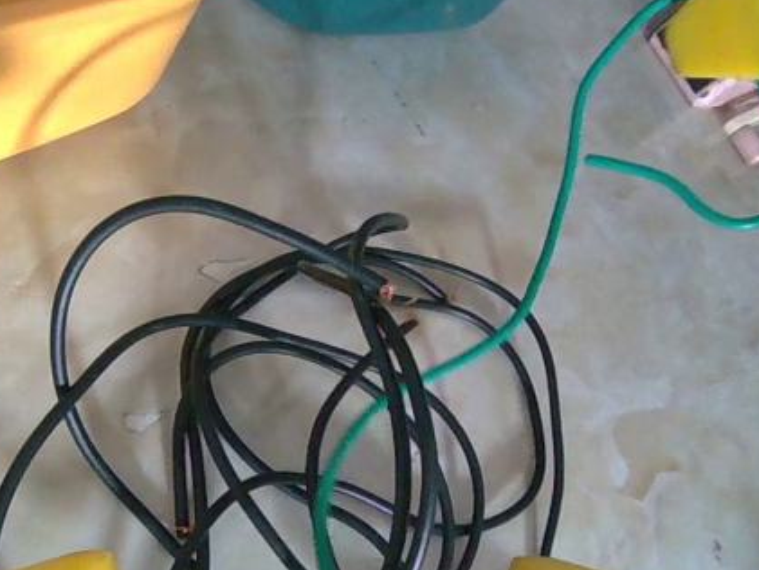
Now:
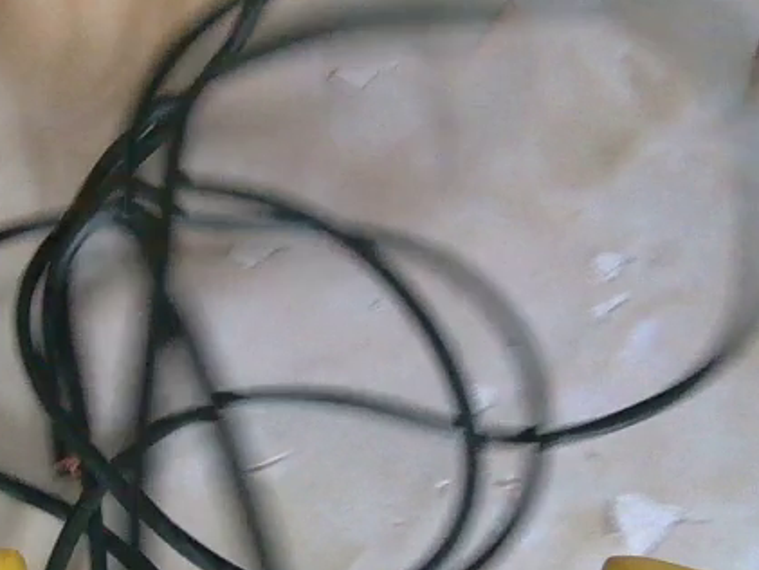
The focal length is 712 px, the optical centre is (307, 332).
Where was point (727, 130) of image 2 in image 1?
[489, 310]
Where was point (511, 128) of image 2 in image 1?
[337, 312]
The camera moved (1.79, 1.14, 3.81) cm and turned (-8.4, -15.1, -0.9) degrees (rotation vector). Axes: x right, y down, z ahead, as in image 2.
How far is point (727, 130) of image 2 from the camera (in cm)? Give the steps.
Match in image 1: (489, 310)
Lens distortion: small
Without the rotation = (489, 310) rotated by (8.4, 15.1, 0.9) degrees = (716, 200)
Parallax in y = 200 - 130 = 70 px
Pixels from centre = 200 - 332 = -132 px
Depth = (focal length * move down - pixels from centre * move ahead) / parallax = (712 * 1.14 - (-132) * 3.81) / 70 = (811.68 - (-502.92)) / 70 = 1314.6 / 70 = 18.8 cm
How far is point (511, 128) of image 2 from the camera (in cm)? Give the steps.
Match in image 1: (337, 312)
Lens distortion: small
Without the rotation = (337, 312) rotated by (8.4, 15.1, 0.9) degrees = (535, 204)
Parallax in y = 204 - 128 = 76 px
Pixels from centre = 204 - 332 = -128 px
Depth = (focal length * move down - pixels from centre * move ahead) / parallax = (712 * 1.14 - (-128) * 3.81) / 76 = (811.68 - (-487.68)) / 76 = 1299.36 / 76 = 17.1 cm
